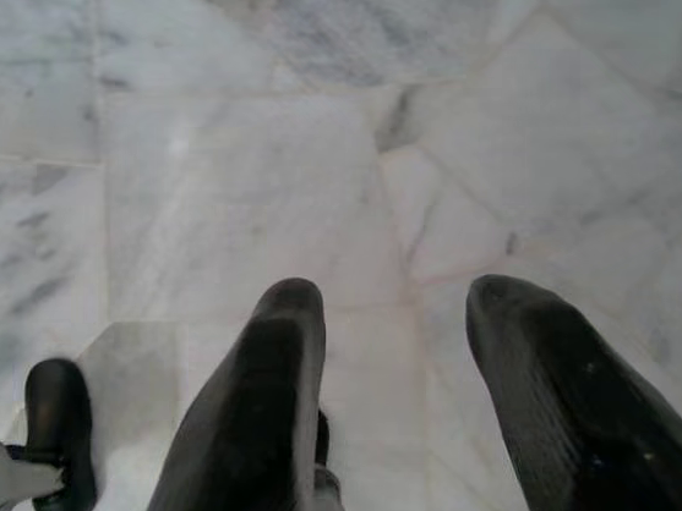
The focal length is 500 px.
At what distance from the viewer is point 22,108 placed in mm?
674

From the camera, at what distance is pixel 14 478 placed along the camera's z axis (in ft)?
1.615

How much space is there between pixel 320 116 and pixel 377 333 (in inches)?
12.37

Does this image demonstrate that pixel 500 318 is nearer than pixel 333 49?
Yes

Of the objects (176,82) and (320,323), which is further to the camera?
(176,82)

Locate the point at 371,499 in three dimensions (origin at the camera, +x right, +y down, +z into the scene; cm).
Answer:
(4.0, 31.8, 63.3)

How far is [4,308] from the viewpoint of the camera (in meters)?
0.638

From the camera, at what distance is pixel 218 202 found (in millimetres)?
675

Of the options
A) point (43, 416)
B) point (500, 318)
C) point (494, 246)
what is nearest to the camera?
point (500, 318)

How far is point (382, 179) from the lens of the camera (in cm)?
69.2

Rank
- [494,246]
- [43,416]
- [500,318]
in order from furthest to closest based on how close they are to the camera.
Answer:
[494,246], [43,416], [500,318]

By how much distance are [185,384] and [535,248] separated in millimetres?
514

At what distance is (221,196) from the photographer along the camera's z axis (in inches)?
26.65

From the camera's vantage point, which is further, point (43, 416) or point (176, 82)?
point (176, 82)

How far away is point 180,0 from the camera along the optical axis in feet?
2.332

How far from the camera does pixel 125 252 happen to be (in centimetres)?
65.8

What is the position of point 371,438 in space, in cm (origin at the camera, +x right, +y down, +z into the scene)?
(4.0, 24.1, 64.4)

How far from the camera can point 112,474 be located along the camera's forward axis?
2.030ft

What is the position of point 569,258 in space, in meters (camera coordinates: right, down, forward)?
(0.328, 0.005, 0.699)

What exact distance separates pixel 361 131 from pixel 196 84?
0.793 ft

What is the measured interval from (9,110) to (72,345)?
0.335 m

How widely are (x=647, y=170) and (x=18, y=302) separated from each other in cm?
95.3

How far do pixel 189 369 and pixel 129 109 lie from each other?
368 millimetres
